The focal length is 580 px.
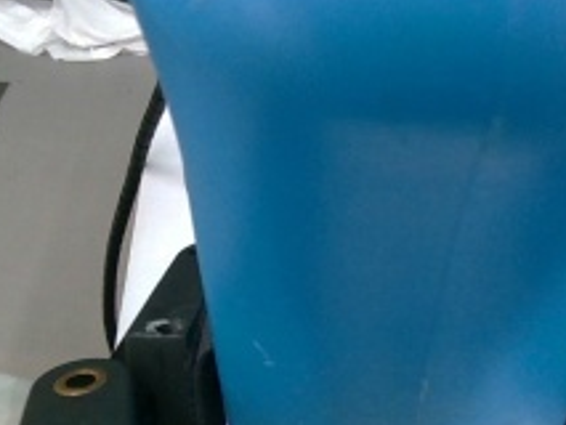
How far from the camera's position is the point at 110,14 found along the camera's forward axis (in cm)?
178.0

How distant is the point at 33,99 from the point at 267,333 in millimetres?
1757

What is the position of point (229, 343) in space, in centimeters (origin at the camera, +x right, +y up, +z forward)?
(-0.6, -1.5, 6.7)

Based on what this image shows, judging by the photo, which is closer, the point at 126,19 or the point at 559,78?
the point at 559,78

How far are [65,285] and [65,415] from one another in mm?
1217

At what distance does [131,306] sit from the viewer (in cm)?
33.1

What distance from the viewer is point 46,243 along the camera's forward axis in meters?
1.28

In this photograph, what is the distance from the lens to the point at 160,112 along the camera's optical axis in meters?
0.43

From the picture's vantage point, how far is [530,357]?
60 mm

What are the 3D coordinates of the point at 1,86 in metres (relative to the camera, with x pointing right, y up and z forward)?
(-0.793, 0.354, 1.697)

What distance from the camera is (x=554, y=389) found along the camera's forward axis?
0.216 feet

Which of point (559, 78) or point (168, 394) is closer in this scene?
point (559, 78)

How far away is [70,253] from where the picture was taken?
4.124 ft

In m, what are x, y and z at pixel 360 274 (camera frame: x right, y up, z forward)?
(0.007, -0.006, 0.052)

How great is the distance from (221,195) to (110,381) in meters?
0.03

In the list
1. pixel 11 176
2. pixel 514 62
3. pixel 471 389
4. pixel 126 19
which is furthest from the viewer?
pixel 126 19

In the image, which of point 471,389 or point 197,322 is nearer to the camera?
point 471,389

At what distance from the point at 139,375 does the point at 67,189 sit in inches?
55.26

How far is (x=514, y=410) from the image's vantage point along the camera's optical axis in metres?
0.07

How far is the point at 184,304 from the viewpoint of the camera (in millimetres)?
84

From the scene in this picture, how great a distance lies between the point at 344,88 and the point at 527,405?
4.7 centimetres

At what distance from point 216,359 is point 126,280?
0.29 m

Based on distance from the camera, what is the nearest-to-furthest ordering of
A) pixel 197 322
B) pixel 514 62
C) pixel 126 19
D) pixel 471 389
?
pixel 514 62 → pixel 471 389 → pixel 197 322 → pixel 126 19
